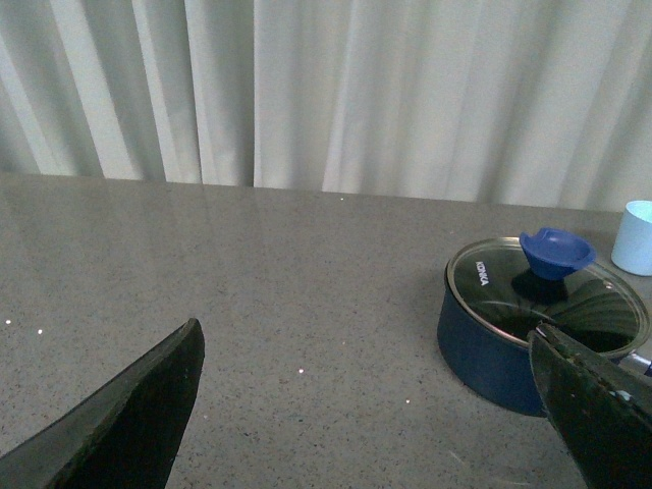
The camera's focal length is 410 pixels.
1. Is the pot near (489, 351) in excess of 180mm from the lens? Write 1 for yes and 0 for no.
1
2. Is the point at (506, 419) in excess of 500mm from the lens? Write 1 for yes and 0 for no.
0
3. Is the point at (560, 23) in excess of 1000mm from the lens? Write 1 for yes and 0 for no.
0
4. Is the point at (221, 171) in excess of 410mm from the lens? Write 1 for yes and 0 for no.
1
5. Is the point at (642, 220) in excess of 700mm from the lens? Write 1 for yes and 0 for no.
0
